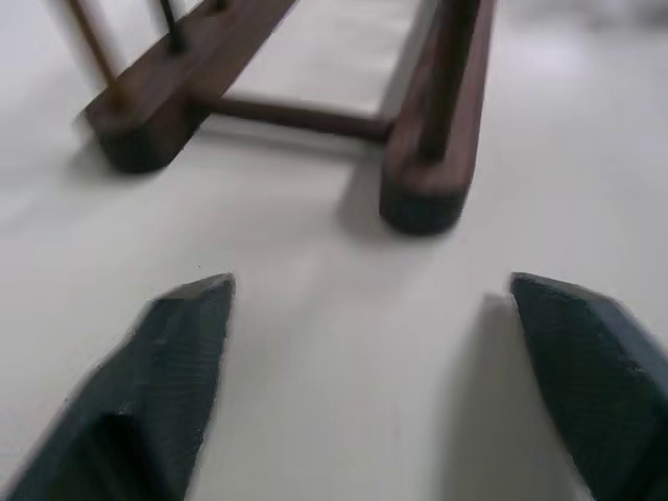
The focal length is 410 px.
Which one's nearer, point (x=361, y=362) or point (x=233, y=24)? Answer: point (x=361, y=362)
What distance is point (x=195, y=328) from the camera at in centimeters? Answer: ~7.7 centimeters
How far is it from point (x=233, y=24) over to point (x=592, y=340) in centimeters? Answer: ~17.7 centimeters
